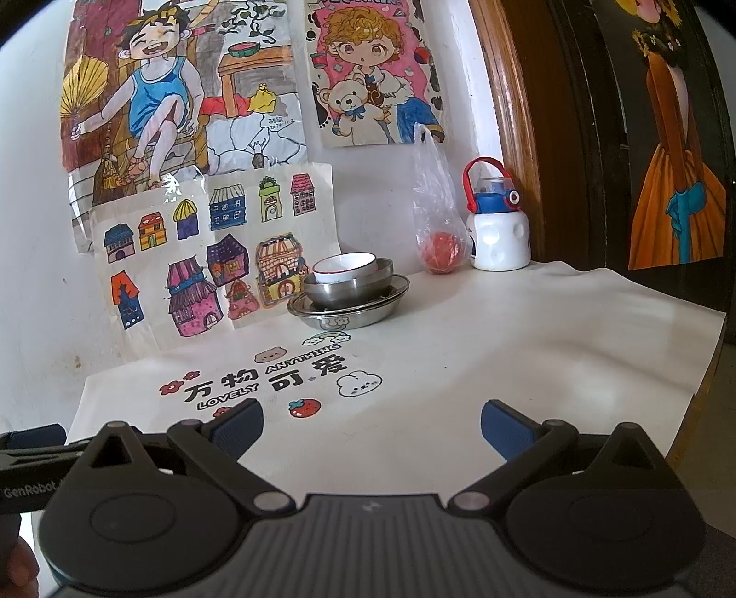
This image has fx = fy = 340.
Can you see the red fruit?
yep
